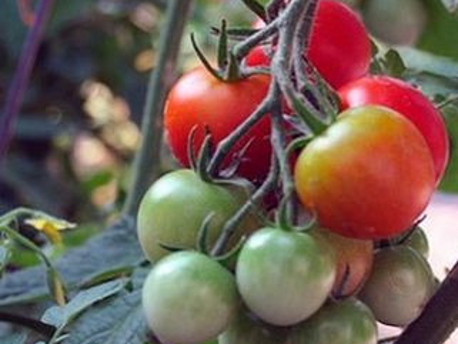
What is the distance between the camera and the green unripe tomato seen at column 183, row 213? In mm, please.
382 millimetres

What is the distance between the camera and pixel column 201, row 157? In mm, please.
383 millimetres

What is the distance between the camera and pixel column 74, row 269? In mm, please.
535 millimetres

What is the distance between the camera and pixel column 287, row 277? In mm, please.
356 millimetres

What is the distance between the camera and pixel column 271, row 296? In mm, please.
359 millimetres

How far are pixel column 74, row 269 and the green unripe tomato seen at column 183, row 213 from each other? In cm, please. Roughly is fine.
17 centimetres

